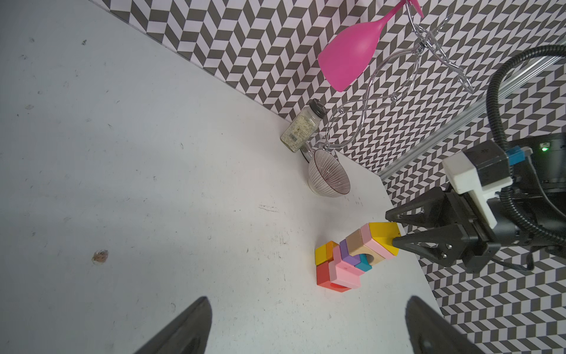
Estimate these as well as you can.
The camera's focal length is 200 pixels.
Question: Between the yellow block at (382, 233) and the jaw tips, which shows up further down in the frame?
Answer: the jaw tips

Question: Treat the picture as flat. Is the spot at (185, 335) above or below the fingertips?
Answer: below

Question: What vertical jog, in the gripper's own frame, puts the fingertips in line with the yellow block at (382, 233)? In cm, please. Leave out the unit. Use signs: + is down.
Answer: 9.2

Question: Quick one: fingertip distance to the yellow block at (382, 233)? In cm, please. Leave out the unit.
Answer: 23.1

